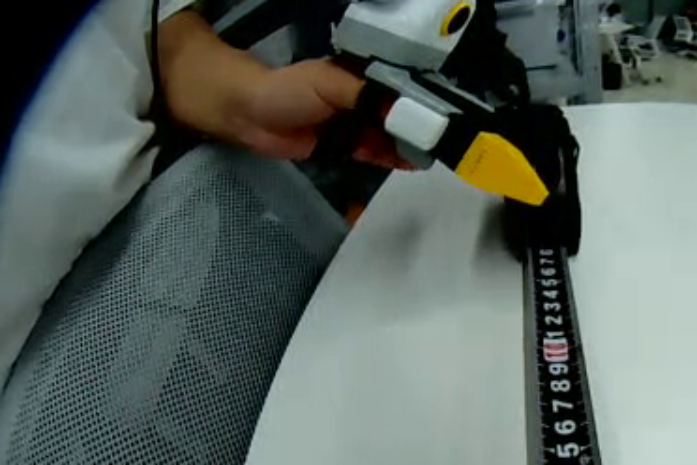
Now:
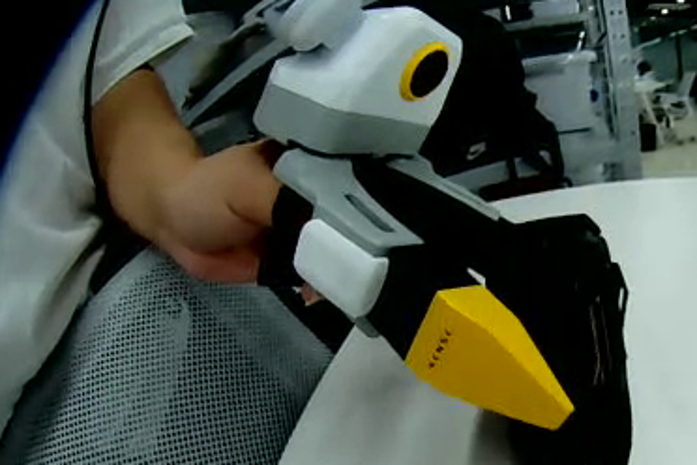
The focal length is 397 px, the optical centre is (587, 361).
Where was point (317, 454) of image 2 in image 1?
[348, 285]
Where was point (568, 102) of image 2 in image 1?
[537, 41]
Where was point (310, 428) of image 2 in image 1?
[338, 273]
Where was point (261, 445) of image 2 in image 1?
[291, 296]
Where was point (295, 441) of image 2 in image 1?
[325, 284]
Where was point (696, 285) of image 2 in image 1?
[636, 170]
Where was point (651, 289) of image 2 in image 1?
[602, 172]
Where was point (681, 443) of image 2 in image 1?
[619, 249]
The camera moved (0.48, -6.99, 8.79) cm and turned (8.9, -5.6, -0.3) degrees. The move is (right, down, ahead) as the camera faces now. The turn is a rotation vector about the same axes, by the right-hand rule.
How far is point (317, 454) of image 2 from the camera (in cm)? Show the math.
In image 1: (348, 285)
Lens distortion: too large to triangulate
Depth by eye ≈ 18.7 cm
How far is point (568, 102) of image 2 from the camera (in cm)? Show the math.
In image 1: (537, 41)
Lens distortion: too large to triangulate
Depth by eye ≈ 98.8 cm
